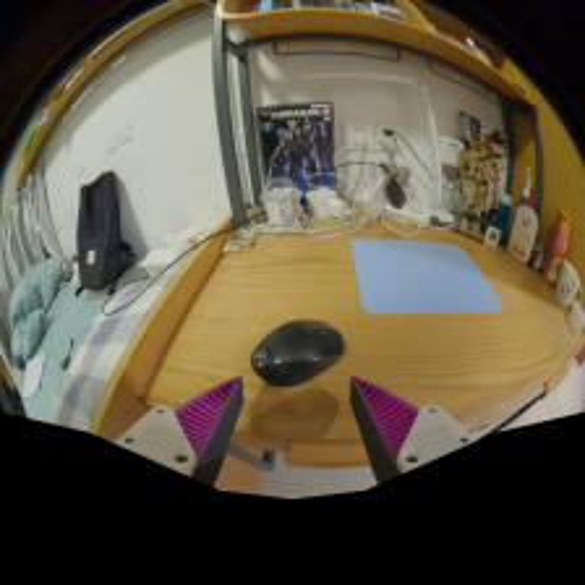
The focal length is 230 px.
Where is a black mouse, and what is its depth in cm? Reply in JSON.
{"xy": [296, 351], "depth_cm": 21.7}
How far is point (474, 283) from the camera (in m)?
0.308
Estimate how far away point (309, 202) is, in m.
0.548
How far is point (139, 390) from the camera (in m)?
0.206
